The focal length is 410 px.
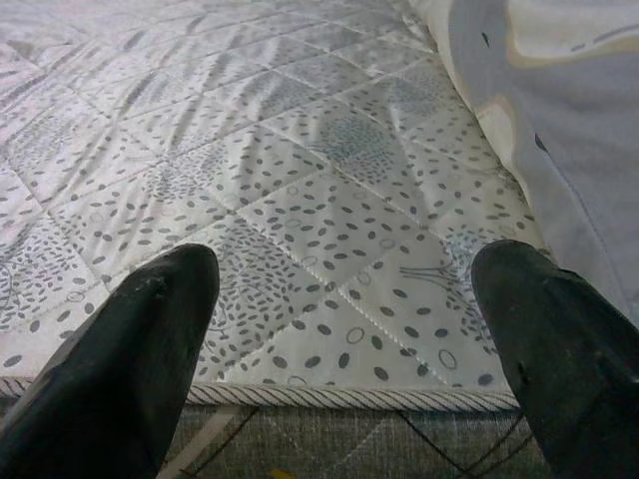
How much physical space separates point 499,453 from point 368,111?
32.7 cm

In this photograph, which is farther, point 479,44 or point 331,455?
point 479,44

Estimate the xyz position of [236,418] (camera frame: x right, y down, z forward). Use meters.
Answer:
(-0.042, 0.088, 0.198)

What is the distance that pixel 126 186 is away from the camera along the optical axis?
322 mm

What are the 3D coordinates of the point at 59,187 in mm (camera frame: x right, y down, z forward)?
(-211, -42, 324)

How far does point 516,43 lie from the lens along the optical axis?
27.3 centimetres

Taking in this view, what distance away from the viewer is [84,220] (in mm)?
294

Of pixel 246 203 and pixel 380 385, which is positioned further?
pixel 246 203

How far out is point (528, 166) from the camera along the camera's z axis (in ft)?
0.852

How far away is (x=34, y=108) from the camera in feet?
1.407

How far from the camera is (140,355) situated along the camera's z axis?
62mm

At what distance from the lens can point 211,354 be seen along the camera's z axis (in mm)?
214

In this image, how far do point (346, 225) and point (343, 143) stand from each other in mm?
113

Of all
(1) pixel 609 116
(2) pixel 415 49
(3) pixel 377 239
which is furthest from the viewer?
(2) pixel 415 49

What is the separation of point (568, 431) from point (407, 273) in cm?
19.2

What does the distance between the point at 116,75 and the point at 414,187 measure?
0.395 metres

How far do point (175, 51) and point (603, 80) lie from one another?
1.691 feet

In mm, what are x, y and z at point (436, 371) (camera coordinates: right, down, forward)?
(59, 68, 208)

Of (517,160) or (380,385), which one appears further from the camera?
(517,160)

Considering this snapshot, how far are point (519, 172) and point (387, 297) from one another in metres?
0.130

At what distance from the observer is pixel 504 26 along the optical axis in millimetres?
295

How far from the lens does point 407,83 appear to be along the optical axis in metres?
0.467

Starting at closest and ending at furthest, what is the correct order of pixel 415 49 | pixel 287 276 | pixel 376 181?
pixel 287 276
pixel 376 181
pixel 415 49
